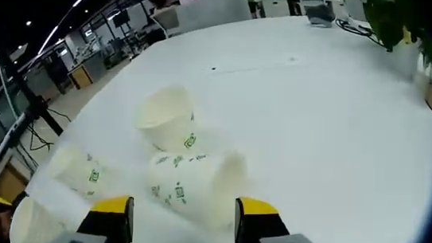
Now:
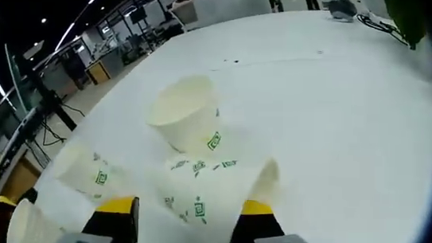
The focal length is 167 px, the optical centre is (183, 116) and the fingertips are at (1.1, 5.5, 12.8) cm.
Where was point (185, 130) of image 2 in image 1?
[165, 132]
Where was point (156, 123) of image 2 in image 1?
[141, 127]
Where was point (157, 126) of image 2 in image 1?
[142, 129]
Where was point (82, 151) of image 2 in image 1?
[76, 153]
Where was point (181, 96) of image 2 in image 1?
[163, 103]
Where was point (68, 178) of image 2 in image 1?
[64, 177]
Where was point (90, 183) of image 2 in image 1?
[84, 181]
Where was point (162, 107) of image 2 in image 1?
[146, 111]
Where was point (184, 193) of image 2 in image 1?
[167, 181]
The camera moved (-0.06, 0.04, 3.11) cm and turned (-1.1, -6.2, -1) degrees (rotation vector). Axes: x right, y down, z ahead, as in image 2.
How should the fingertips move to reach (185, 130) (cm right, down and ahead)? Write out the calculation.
Same point in image 1: (165, 132)
Lens distortion: small
Corrected for the turn = (165, 132) rotated by (1.1, 6.2, 1) degrees = (183, 129)
Parallax in x = 183 − 185 = -2 px, too small to triangulate
Estimated depth ≈ 13.9 cm
Right of the camera = (x − centre x) × depth / focal length = (185 − 183) × 13.9 / 167 = 0.2 cm
Down from the camera = (y − centre y) × depth / focal length = (130 − 116) × 13.9 / 167 = 1.2 cm
From the fingertips = (right, down, depth) − fingertips = (0.2, 1.2, 13.9) − (1.1, 5.5, 12.8) = (-0.9, -4.3, 1.1) cm
Between the fingers? no
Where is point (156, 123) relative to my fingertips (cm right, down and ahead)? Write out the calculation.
Same point in image 1: (141, 127)
Lens distortion: small
Corrected for the turn = (141, 127) rotated by (1.1, 6.2, 1) degrees = (160, 123)
Parallax in x = 160 − 156 = 4 px, too small to triangulate
Estimated depth ≈ 14.3 cm
Right of the camera = (x − centre x) × depth / focal length = (156 − 183) × 14.3 / 167 = -2.3 cm
Down from the camera = (y − centre y) × depth / focal length = (123 − 116) × 14.3 / 167 = 0.6 cm
From the fingertips = (right, down, depth) − fingertips = (-2.3, 0.6, 14.3) − (1.1, 5.5, 12.8) = (-3.4, -4.9, 1.5) cm
Between the fingers? no
